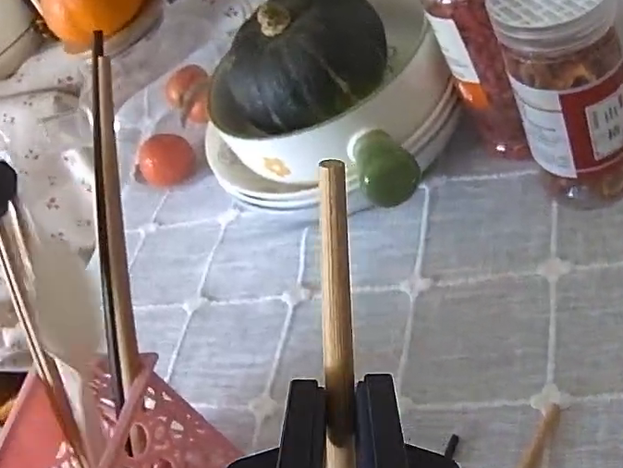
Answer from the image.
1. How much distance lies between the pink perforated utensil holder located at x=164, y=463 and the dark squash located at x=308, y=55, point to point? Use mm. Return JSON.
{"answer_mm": 228}
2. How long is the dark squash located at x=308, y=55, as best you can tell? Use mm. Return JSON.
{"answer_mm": 116}
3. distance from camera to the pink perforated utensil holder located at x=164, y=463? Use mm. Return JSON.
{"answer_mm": 251}
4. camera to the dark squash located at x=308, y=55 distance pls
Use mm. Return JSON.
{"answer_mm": 366}
